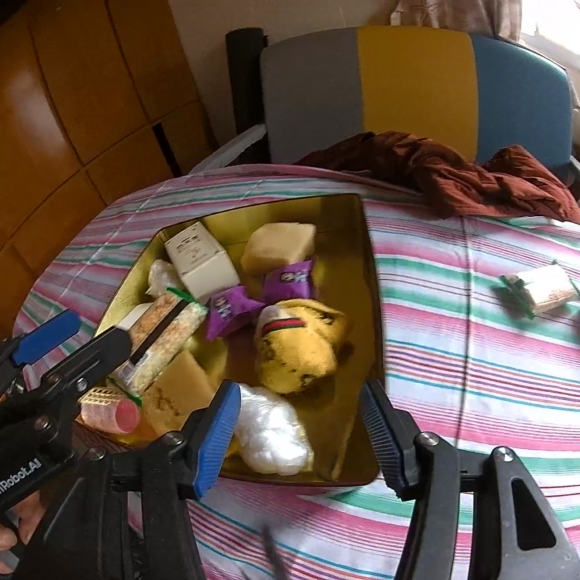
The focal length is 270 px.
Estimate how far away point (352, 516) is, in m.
0.142
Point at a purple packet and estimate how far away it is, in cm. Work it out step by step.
Position in the image: (233, 308)
Edge pixels: (220, 292), (239, 328)
Size in the image = sqrt((239 - 220)^2 + (328 - 292)^2) = 41 px
Physical size: about 3.7 cm
Distance from the camera = focal length * physical size / size in the image = 270 * 3.7 / 41 = 24.4 cm
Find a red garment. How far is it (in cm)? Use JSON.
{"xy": [512, 186], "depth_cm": 27.5}
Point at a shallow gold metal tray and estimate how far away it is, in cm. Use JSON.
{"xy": [344, 271], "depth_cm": 28.3}
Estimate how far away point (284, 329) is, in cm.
17.8
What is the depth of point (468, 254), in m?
0.268
